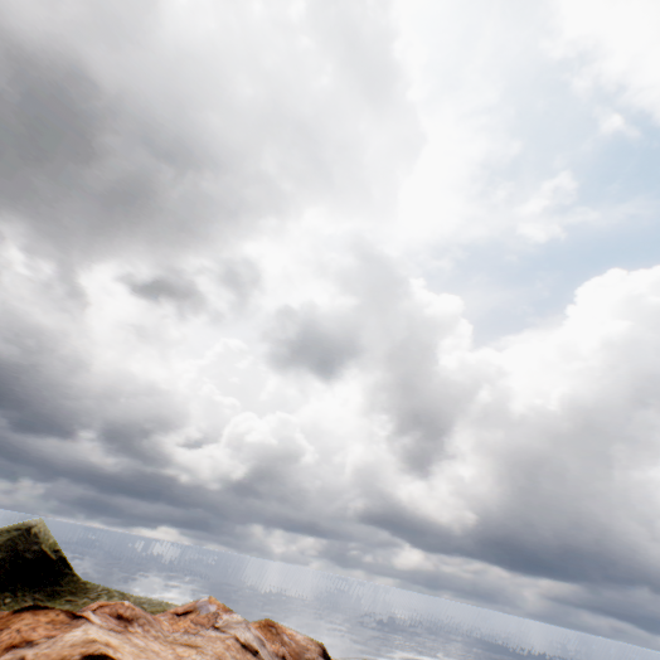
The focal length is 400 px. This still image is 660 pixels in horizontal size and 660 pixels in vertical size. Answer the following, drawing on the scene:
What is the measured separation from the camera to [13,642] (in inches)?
471

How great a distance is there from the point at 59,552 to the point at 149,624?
15315 millimetres

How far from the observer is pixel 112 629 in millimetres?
14323

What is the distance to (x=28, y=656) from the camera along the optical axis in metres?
10.5

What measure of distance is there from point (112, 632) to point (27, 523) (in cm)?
1920

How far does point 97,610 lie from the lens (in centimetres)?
1603

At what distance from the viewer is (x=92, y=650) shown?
441 inches

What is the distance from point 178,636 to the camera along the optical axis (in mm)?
16903

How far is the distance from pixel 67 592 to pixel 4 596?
11.3 feet

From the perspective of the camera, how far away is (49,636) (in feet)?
40.7

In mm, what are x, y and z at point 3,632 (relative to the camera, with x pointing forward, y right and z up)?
(12566, -10965, -10191)

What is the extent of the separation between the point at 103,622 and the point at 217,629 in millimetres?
6345

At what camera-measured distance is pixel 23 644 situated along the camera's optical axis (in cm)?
1195

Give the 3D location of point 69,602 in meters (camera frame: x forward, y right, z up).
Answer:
(23.46, -16.12, -16.95)

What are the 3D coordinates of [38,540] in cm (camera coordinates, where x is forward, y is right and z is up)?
(2619, -2010, -1462)

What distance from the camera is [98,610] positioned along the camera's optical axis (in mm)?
15394

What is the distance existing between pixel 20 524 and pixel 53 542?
283cm
